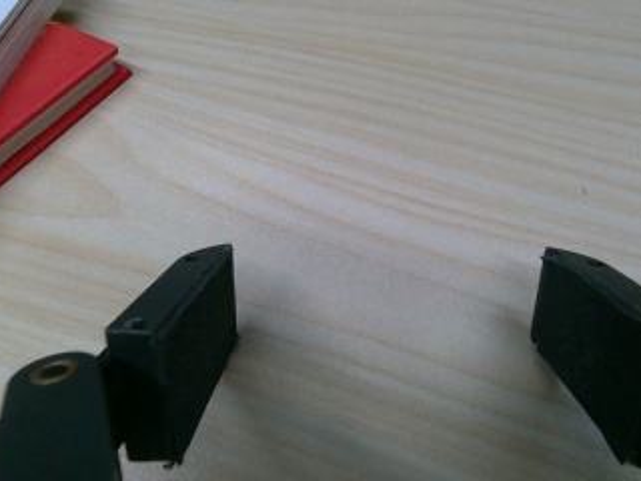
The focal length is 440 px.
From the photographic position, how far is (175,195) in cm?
12.7

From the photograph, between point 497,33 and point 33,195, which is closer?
point 33,195

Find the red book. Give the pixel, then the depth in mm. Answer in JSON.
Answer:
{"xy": [29, 91], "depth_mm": 135}

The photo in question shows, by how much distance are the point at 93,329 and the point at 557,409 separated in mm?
109

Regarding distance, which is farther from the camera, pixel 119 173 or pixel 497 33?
pixel 497 33

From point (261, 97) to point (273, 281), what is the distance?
0.222 ft

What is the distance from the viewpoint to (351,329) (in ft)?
0.34

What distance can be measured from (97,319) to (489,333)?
3.76 inches

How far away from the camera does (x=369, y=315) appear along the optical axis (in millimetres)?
106

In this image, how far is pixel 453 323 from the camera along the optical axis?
104 mm

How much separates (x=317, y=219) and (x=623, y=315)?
0.08 meters

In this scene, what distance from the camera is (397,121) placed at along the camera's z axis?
0.452 ft

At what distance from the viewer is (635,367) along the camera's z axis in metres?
0.06

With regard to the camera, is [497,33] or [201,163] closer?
[201,163]

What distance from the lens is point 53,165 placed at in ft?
0.44

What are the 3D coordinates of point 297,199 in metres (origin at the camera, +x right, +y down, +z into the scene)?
(-0.006, -0.012, 0.124)

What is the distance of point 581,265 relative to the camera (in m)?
0.08

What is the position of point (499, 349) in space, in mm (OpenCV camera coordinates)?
(42, 26, 100)
